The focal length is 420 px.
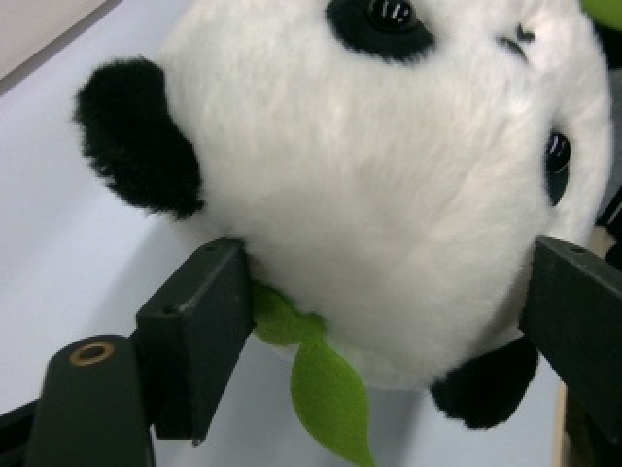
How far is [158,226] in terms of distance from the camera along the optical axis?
0.216 metres

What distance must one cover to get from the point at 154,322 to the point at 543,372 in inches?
7.17

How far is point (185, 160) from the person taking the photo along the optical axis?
0.082 metres

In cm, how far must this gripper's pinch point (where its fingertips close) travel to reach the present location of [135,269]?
13.8

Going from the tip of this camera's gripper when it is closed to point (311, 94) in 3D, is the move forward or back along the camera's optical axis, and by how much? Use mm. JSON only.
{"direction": "back", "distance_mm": 24}

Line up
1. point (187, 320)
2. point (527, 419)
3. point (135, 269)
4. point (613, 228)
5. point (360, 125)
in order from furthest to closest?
point (613, 228) → point (135, 269) → point (527, 419) → point (360, 125) → point (187, 320)

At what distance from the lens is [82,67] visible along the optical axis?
10.49 inches

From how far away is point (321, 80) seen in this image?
0.290 feet

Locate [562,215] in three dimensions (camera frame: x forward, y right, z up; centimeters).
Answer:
(9.7, 6.1, 0.5)

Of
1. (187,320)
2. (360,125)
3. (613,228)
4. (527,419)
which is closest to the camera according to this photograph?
(187,320)

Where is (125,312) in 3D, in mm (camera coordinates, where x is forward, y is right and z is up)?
(195, -82, -35)

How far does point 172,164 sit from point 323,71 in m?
0.036

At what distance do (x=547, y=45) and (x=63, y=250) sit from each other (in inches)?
8.40

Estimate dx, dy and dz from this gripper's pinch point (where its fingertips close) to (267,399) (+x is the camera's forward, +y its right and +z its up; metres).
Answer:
(0.066, -0.038, -0.062)

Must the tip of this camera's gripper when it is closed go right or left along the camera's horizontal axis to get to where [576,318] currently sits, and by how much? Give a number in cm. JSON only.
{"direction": "right", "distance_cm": 2.6}

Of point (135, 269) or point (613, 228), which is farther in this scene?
point (613, 228)

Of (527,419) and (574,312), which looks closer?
(574,312)

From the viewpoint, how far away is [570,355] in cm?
7.1

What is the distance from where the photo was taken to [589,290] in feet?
0.221

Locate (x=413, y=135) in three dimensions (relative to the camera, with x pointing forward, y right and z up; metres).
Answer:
(0.087, 0.022, 0.021)

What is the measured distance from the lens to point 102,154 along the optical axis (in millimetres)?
80

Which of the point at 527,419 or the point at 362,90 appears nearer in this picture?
the point at 362,90

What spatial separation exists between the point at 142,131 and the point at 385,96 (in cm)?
4.8

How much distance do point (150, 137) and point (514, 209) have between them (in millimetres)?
72

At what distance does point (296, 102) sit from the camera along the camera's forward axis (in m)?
0.089

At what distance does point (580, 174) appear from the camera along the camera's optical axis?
0.315ft

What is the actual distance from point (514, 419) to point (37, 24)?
1.059 feet
